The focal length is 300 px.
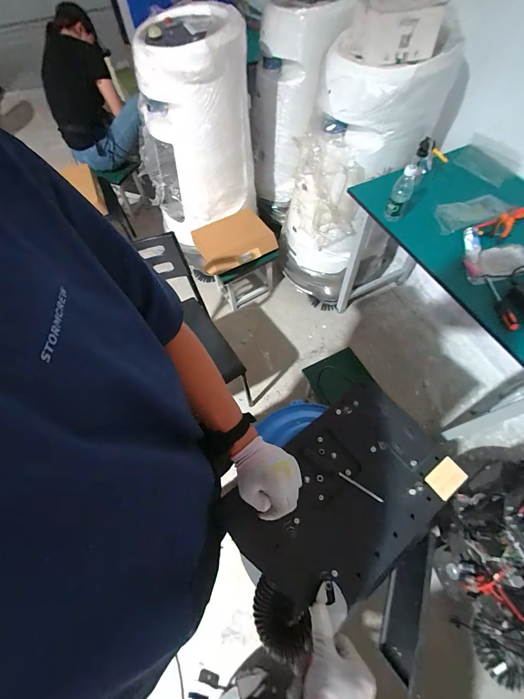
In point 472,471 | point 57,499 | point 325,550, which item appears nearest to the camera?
point 57,499

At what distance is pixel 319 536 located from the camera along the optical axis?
455 mm

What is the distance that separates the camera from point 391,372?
59.67 inches

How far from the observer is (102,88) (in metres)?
1.693

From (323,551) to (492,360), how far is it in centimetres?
152.4

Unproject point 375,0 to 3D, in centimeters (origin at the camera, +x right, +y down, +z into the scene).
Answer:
(34.3, -105.2, 89.2)

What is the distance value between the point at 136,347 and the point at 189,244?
1564 mm

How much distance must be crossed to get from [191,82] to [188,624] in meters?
1.591

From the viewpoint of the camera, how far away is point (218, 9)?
1181mm

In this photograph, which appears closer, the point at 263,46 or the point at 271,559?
the point at 271,559

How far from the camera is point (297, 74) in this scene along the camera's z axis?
1411 mm

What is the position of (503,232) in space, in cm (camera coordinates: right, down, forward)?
(82.0, -39.8, 100.2)

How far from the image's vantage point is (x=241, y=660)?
1.026 metres

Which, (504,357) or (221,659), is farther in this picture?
(504,357)

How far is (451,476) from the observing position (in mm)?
477

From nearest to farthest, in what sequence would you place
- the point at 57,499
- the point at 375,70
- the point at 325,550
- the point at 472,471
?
1. the point at 57,499
2. the point at 325,550
3. the point at 375,70
4. the point at 472,471

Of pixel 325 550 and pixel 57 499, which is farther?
pixel 325 550

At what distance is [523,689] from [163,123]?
2.537 m

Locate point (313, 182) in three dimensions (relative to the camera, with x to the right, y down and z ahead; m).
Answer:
(0.228, -0.742, 1.315)

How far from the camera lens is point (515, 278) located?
0.892 m

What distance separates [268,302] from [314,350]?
0.410 meters

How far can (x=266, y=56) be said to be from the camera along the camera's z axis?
1.466 m

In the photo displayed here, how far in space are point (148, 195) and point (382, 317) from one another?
5.166ft
